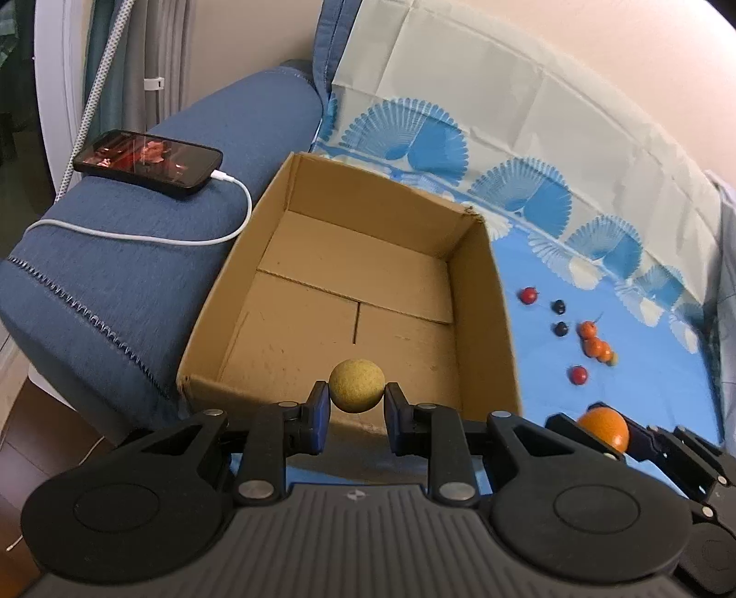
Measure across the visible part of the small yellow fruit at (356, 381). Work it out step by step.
Actual span ≈ 2.2 cm
Opposite edges: (353, 359), (362, 412)
Span in the image = √((362 - 353)² + (412 - 359)²) = 54 px
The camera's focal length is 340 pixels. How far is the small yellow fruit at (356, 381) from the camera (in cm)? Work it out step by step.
Depth = focal length × actual span / span in the image = 340 × 2.2 / 54 = 13.9 cm
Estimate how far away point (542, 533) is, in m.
0.043
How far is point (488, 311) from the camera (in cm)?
37.2
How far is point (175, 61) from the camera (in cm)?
64.3
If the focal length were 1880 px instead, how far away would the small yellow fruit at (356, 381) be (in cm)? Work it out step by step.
Depth = focal length × actual span / span in the image = 1880 × 2.2 / 54 = 76.6 cm
